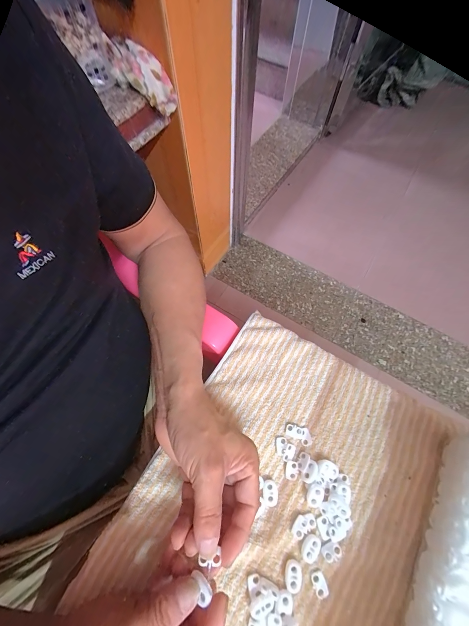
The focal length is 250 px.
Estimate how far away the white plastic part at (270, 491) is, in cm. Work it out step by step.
Opposite edges: (270, 479), (270, 507)
Real size ~ 3.0 cm
Size in pixels = 507 - 479 = 28 px
Depth = focal length * real size / size in pixels = 250 * 3.0 / 28 = 26.8 cm
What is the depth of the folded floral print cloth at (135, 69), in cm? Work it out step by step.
Opposite edges: (104, 47), (177, 99)
Real size ~ 13.7 cm
Size in pixels = sqrt((177 - 104)**2 + (99 - 47)**2) = 90 px
Depth = focal length * real size / size in pixels = 250 * 13.7 / 90 = 38.1 cm
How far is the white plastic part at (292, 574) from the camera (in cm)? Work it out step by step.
Opposite edges: (293, 559), (293, 594)
Real size ~ 3.3 cm
Size in pixels = 594 - 559 = 35 px
Depth = focal length * real size / size in pixels = 250 * 3.3 / 35 = 23.6 cm
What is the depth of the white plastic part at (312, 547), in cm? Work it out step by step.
Opposite edges: (315, 535), (305, 562)
Real size ~ 2.8 cm
Size in pixels = sqrt((315 - 305)**2 + (562 - 535)**2) = 29 px
Depth = focal length * real size / size in pixels = 250 * 2.8 / 29 = 24.1 cm
